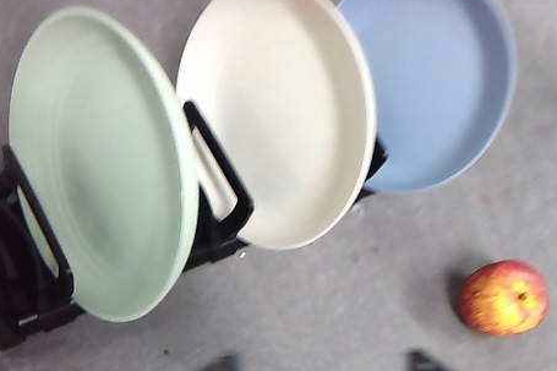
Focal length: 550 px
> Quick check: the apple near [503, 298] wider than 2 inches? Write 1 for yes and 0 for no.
1
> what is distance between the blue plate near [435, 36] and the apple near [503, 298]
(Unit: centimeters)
Straight line: 24.4 centimeters.
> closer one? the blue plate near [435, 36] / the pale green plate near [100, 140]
That would be the pale green plate.
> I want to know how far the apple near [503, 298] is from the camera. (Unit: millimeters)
Approximately 502 millimeters.
